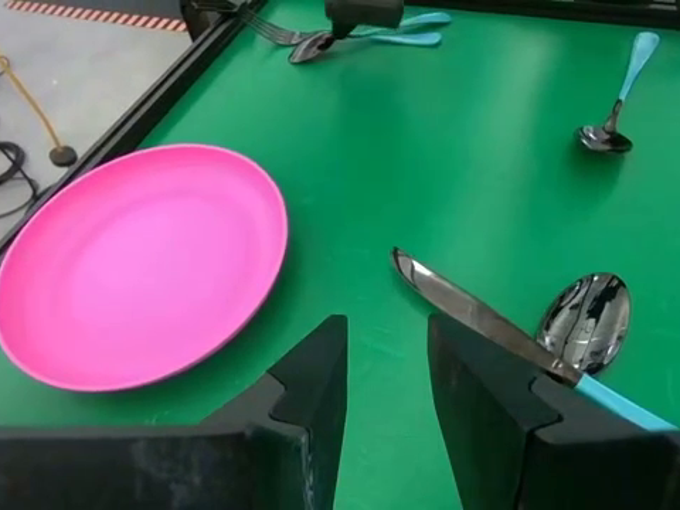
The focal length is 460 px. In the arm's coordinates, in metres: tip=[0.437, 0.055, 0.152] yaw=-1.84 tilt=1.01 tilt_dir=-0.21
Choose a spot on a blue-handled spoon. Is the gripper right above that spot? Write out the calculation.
Blue-handled spoon: pixel (584, 315)
Spot straight below the gripper: (401, 482)
Offset right in the picture ≈ 0.103 m
Offset up in the picture ≈ 0.074 m
Picture right, in the arm's axes = (cos(yaw), sin(yaw)) = (cos(-1.84), sin(-1.84)) = (-0.266, -0.964)
Picture up, in the arm's axes = (-sin(yaw), cos(yaw)) = (0.964, -0.266)
Move = offset right × picture right + offset up × picture up = 0.103 × (-0.266, -0.964) + 0.074 × (0.964, -0.266) = (0.044, -0.119) m
New position = tip + move = (0.437, 0.055) + (0.044, -0.119) = (0.481, -0.064) m
Distance to move = √(0.044² + (-0.119)²) = 0.127 m
Lined up (within 0.02 m)? 0.127 ≥ 0.02, so no
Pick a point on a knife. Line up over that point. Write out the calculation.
Knife: pixel (475, 312)
Spot straight below the gripper: (401, 482)
Offset right in the picture ≈ 0.049 m
Offset up in the picture ≈ 0.087 m
Picture right, in the arm's axes = (cos(yaw), sin(yaw)) = (cos(-1.84), sin(-1.84)) = (-0.266, -0.964)
Picture up, in the arm's axes = (-sin(yaw), cos(yaw)) = (0.964, -0.266)
Move = offset right × picture right + offset up × picture up = 0.049 × (-0.266, -0.964) + 0.087 × (0.964, -0.266) = (0.071, -0.070) m
New position = tip + move = (0.437, 0.055) + (0.071, -0.070) = (0.508, -0.015) m
Distance to move = √(0.071² + (-0.070)²) = 0.100 m
Lined up before moving (within 0.02 m)? 0.100 ≥ 0.02, so no
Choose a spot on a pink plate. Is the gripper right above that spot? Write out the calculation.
Pink plate: pixel (143, 262)
Spot straight below the gripper: (401, 482)
Offset right in the picture ≈ -0.170 m
Offset up in the picture ≈ 0.144 m
Picture right, in the arm's axes = (cos(yaw), sin(yaw)) = (cos(-1.84), sin(-1.84)) = (-0.266, -0.964)
Picture up, in the arm's axes = (-sin(yaw), cos(yaw)) = (0.964, -0.266)
Move = offset right × picture right + offset up × picture up = -0.170 × (-0.266, -0.964) + 0.144 × (0.964, -0.266) = (0.184, 0.126) m
New position = tip + move = (0.437, 0.055) + (0.184, 0.126) = (0.621, 0.181) m
Distance to move = √(0.184² + 0.126²) = 0.223 m
Lined up (within 0.02 m)? 0.223 ≥ 0.02, so no
